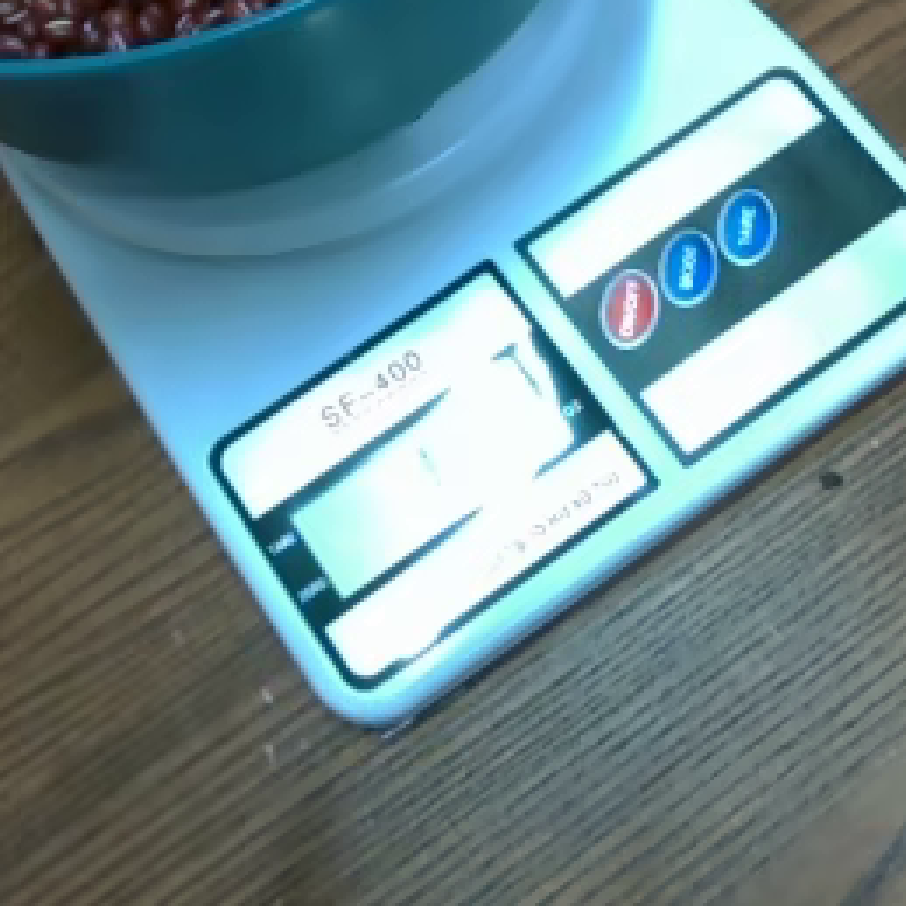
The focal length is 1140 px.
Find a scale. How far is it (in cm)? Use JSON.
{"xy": [473, 341], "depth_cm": 22.3}
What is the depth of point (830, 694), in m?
0.209
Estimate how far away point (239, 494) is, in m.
0.219
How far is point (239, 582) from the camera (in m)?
0.233
